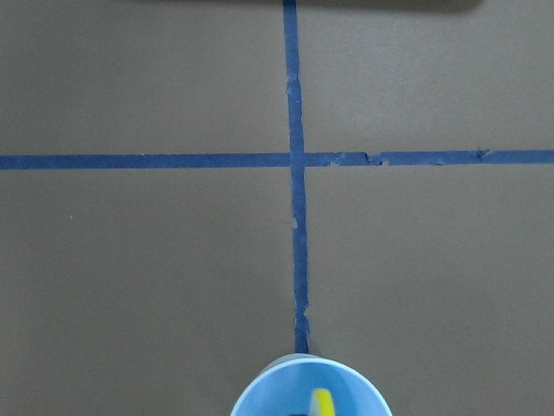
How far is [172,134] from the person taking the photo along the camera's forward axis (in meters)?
0.298

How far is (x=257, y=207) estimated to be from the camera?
11.47 inches

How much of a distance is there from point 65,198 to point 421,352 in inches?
9.98

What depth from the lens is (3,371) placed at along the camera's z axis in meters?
0.268

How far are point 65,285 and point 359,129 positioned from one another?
0.221 m

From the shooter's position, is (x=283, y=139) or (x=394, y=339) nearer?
(x=394, y=339)

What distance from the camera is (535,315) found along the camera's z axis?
286mm

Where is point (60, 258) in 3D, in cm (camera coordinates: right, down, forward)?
(-14.0, 3.3, 28.1)

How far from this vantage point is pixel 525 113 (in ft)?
1.017

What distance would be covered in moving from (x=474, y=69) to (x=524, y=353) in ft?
0.651

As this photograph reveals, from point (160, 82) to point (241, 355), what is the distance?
0.632ft

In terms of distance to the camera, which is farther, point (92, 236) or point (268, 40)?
point (268, 40)

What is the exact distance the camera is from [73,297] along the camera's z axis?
277 millimetres

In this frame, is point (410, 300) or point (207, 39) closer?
point (410, 300)

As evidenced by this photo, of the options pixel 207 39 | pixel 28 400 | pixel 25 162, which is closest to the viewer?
pixel 28 400

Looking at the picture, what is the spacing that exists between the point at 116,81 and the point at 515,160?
28.5cm

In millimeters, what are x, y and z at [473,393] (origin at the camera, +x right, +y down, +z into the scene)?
(125, 118, 276)

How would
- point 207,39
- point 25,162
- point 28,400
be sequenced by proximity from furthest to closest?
point 207,39 > point 25,162 > point 28,400

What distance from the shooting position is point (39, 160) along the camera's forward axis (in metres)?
0.291

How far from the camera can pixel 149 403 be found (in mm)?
268

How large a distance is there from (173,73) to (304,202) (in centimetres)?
12.9

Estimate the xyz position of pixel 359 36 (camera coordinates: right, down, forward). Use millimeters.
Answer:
(60, -125, 316)

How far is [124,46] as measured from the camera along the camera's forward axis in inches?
12.13
